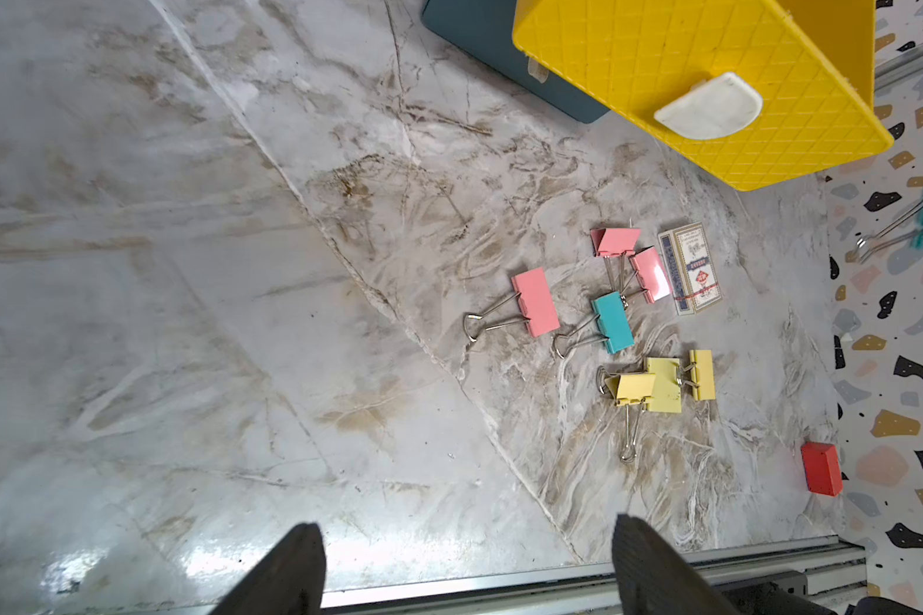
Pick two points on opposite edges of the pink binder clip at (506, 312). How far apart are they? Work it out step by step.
Physical size ≈ 7.9 cm
Opposite edges: (462, 327), (552, 297)
Size in the image = √((552 − 462)² + (327 − 297)²) = 95 px
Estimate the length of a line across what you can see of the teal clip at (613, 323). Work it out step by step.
Physical size ≈ 5.0 cm
Opposite edges: (605, 295), (621, 350)
Size in the image = √((621 − 605)² + (350 − 295)²) = 57 px
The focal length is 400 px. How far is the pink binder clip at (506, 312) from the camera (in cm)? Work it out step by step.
Depth = focal length × physical size ÷ size in the image = 400 × 7.9 ÷ 95 = 33.3 cm
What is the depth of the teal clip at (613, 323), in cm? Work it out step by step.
Depth = focal length × physical size ÷ size in the image = 400 × 5.0 ÷ 57 = 35.1 cm
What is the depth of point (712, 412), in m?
0.45
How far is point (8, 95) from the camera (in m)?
0.19
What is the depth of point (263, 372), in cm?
23.6
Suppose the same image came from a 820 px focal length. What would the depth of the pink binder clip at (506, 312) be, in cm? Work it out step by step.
Depth = focal length × physical size ÷ size in the image = 820 × 7.9 ÷ 95 = 68.2 cm
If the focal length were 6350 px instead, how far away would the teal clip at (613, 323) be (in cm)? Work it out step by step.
Depth = focal length × physical size ÷ size in the image = 6350 × 5.0 ÷ 57 = 557.0 cm
